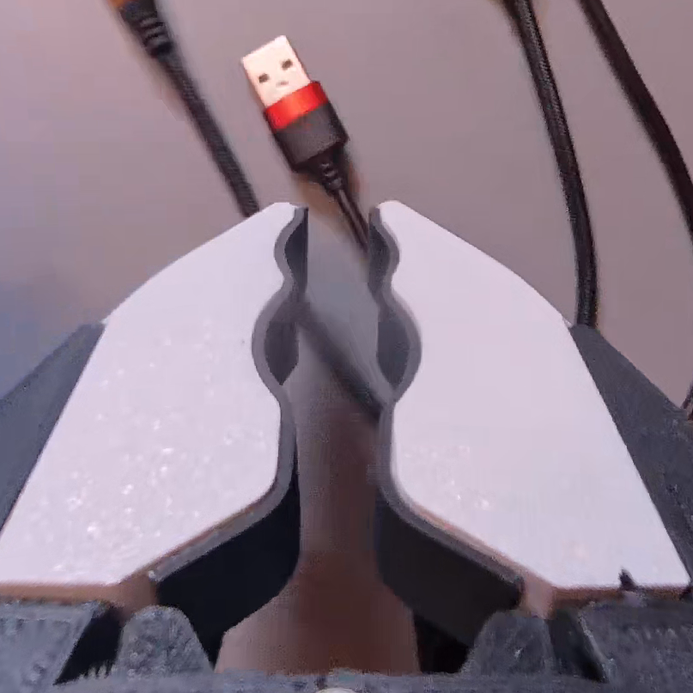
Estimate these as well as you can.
### Which one's nearer, the point at x=110, y=401 or the point at x=387, y=668?
point at x=110, y=401

### Tell me the distance from the viewpoint to the point at x=345, y=691. Measure in m. A rough figure will do.
0.06

### Of the point at x=665, y=541 and the point at x=650, y=66, which lies nearer to the camera?
point at x=665, y=541

